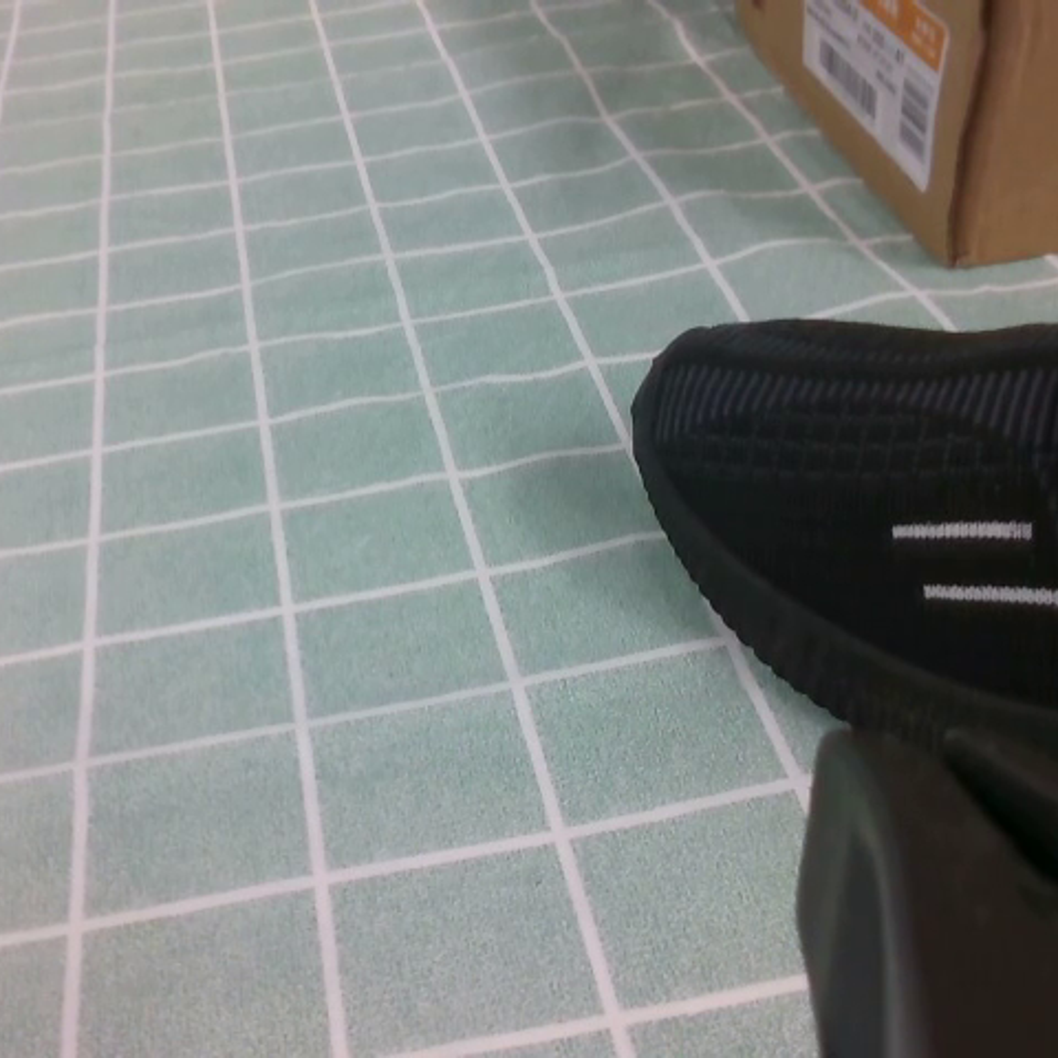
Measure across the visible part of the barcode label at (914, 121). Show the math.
Real size ~ 1.9 cm
Edge pixels: (912, 152), (918, 84)
Size in pixels = sqrt((918 - 912)**2 + (152 - 84)**2) = 68 px
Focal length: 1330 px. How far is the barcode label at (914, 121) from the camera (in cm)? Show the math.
Depth = focal length * real size / size in pixels = 1330 * 1.9 / 68 = 37.2 cm
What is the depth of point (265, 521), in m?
0.34
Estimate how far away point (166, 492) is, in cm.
35.5
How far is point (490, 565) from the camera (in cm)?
32.0
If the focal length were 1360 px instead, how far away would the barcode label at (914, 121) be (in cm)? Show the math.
Depth = focal length * real size / size in pixels = 1360 * 1.9 / 68 = 38.0 cm
